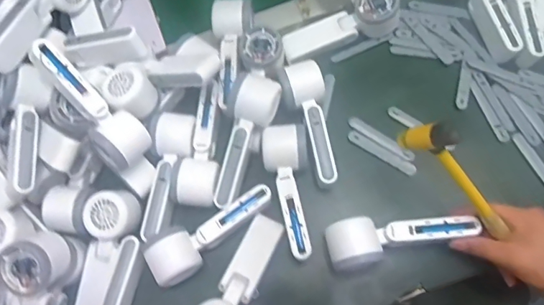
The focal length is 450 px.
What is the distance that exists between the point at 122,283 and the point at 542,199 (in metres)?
0.516

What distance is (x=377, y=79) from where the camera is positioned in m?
0.626

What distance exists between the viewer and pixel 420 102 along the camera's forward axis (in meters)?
0.612

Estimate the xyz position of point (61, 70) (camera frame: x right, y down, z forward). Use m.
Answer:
(-0.230, -0.090, 0.483)

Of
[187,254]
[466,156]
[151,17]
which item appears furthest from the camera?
[151,17]

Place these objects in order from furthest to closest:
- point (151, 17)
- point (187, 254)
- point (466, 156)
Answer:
point (151, 17), point (466, 156), point (187, 254)

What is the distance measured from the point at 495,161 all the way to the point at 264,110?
0.301 m

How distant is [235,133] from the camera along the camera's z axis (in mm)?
546

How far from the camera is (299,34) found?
638mm

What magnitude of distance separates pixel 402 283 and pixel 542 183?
0.217 meters

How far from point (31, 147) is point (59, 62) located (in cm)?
11.5

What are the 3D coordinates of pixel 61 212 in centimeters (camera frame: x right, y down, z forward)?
(-25.7, 7.3, 53.9)

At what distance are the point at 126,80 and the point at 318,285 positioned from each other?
0.339 meters

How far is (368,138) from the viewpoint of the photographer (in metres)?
0.598

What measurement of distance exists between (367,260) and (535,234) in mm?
176

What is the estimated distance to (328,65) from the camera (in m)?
0.633

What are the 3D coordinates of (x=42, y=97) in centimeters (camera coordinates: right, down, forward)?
(-28.6, -6.8, 54.9)

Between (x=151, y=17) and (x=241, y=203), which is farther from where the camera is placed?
(x=151, y=17)

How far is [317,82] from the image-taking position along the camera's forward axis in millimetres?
582

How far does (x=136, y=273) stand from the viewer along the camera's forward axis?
53.0cm

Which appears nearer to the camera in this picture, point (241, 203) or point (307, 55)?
point (241, 203)

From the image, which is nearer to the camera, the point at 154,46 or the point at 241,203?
the point at 241,203

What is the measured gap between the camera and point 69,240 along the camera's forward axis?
21.21 inches
